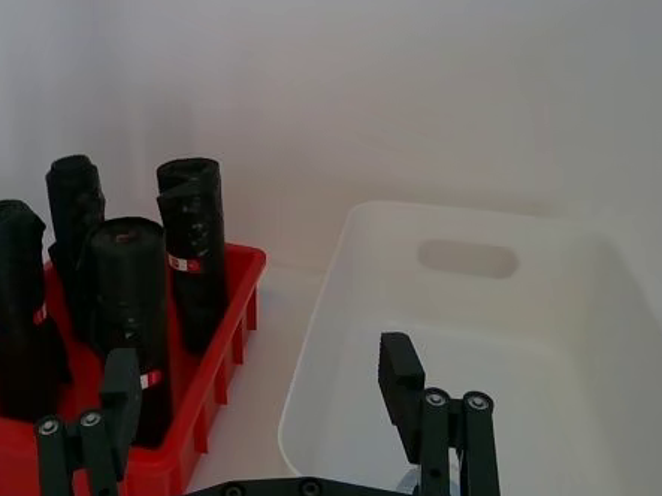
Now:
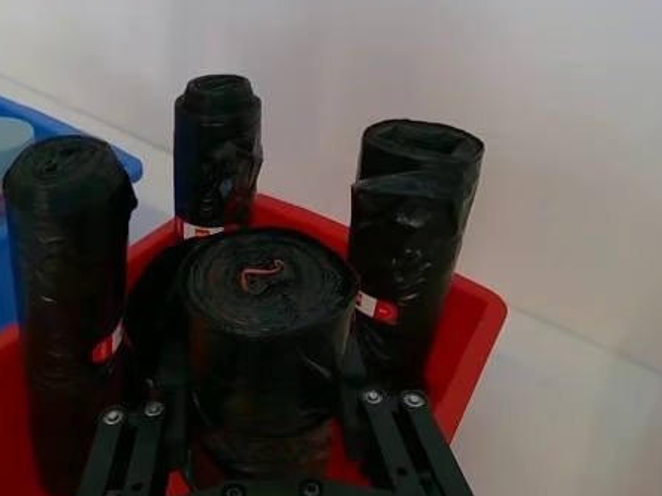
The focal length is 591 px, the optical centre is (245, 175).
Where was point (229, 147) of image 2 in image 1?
[84, 195]
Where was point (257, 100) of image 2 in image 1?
[94, 167]
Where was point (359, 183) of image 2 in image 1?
[160, 195]
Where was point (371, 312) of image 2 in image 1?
[185, 268]
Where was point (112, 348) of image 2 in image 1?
[43, 316]
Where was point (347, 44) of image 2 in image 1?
[144, 123]
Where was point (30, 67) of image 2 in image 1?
out of view
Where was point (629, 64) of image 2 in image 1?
[300, 108]
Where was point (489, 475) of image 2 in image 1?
[277, 352]
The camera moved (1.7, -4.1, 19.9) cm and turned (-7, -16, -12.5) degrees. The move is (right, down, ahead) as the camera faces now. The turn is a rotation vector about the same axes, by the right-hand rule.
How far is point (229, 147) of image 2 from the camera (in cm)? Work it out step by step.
Same point in image 1: (84, 195)
Lens distortion: small
Corrected for the turn = (84, 195) rotated by (7, 16, 12.5) degrees = (259, 107)
Disparity in y = 107 - 147 = -40 px
Pixels from centre = 107 - 175 = -68 px
Depth = (focal length * move down - pixels from centre * move ahead) / disparity = (591 * (-4.1) - (-68) * 19.9) / (-40) = (-2423.1 - (-1353.2)) / (-40) = -1069.9 / (-40) = 26.7 cm
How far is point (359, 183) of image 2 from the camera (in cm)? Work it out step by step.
Same point in image 1: (160, 195)
Lens distortion: small
Corrected for the turn = (160, 195) rotated by (7, 16, 12.5) degrees = (331, 122)
Disparity in y = 122 - 183 = -61 px
Pixels from centre = 122 - 175 = -53 px
Depth = (focal length * move down - pixels from centre * move ahead) / disparity = (591 * (-4.1) - (-53) * 19.9) / (-61) = (-2423.1 - (-1054.7)) / (-61) = -1368.4 / (-61) = 22.4 cm
